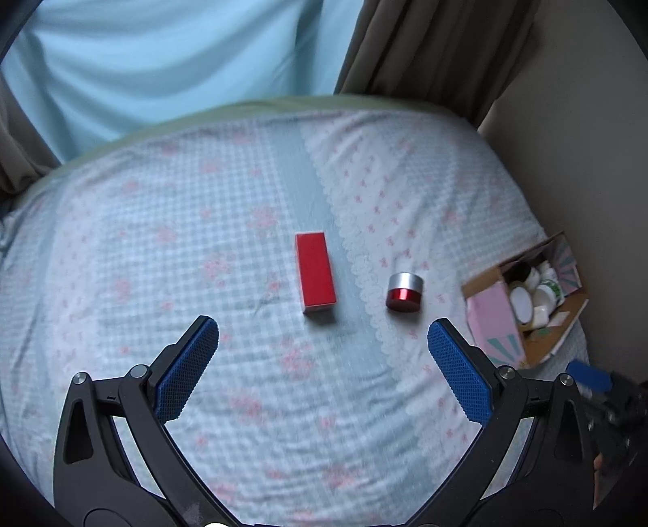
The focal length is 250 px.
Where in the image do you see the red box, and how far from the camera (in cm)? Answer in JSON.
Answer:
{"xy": [314, 279], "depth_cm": 31.8}

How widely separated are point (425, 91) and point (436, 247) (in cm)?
61.5

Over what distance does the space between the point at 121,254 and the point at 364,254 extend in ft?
1.330

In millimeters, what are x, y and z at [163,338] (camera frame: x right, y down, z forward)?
(-222, 123, 279)

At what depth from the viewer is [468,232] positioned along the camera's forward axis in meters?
0.437

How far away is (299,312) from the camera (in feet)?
1.093

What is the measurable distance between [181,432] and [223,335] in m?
0.161

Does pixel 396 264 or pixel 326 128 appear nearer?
pixel 396 264

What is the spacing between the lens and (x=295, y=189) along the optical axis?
0.419 metres

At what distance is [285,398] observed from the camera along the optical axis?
27.7cm

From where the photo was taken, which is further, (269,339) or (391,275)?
(391,275)

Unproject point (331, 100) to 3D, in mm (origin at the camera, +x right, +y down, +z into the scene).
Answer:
(19, -386, 563)

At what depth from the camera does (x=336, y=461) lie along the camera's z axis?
0.241 meters

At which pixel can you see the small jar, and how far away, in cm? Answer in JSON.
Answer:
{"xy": [404, 293], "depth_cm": 32.4}

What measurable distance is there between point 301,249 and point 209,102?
2.246 feet

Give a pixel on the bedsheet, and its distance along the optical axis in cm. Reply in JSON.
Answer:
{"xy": [243, 243], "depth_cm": 36.2}

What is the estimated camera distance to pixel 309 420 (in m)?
0.266

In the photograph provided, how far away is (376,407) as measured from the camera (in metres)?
0.286

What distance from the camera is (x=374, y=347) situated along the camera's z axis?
32.7 centimetres

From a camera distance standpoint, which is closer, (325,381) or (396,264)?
(325,381)
